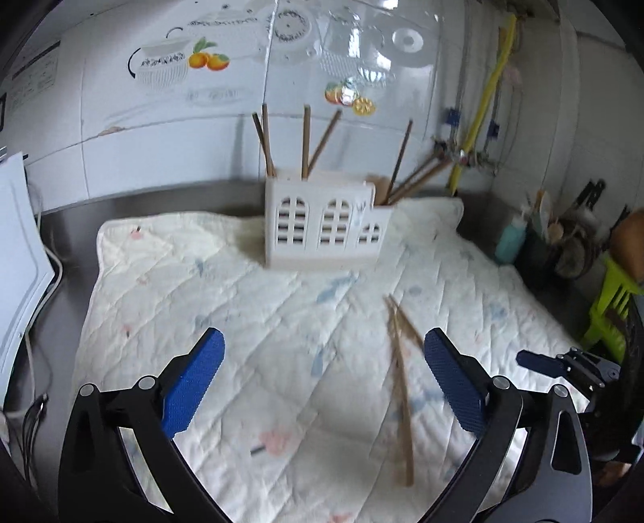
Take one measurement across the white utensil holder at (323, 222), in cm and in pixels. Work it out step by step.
Physical size ≈ 15.1 cm
Opposite edges: (328, 269), (329, 173)
Apparent size = sqrt((329 - 328)^2 + (269 - 173)^2) = 96 px
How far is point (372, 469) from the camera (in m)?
0.153
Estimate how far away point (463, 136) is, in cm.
47.2
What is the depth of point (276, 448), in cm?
16.3
